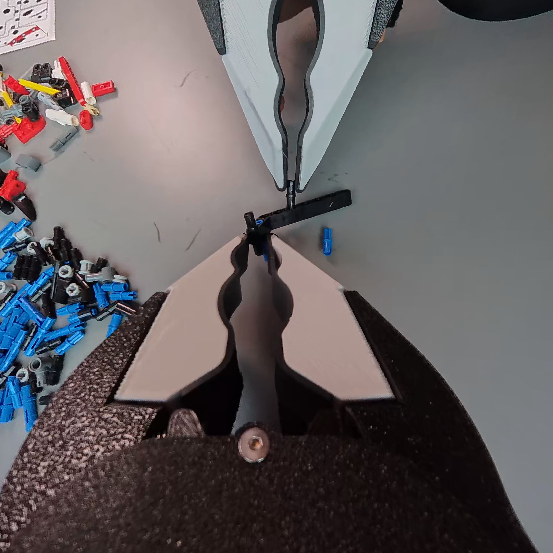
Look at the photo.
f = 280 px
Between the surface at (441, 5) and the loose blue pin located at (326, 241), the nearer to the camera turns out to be the loose blue pin located at (326, 241).
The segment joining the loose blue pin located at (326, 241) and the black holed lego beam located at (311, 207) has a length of 0.9 inches.
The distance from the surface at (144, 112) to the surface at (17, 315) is 6.3 inches.
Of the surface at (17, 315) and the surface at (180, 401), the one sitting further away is the surface at (17, 315).
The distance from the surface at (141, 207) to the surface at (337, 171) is 5.1 inches.
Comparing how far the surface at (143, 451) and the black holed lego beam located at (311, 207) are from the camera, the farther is the black holed lego beam located at (311, 207).
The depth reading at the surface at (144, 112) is 7.7 inches.
